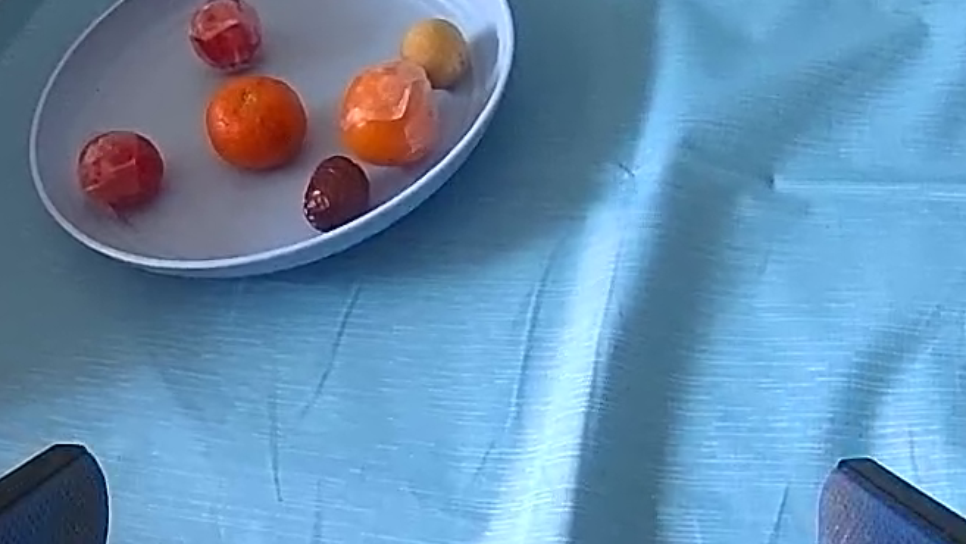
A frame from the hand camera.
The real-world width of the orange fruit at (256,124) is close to 3.9 cm.
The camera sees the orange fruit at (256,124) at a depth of 40.6 cm.
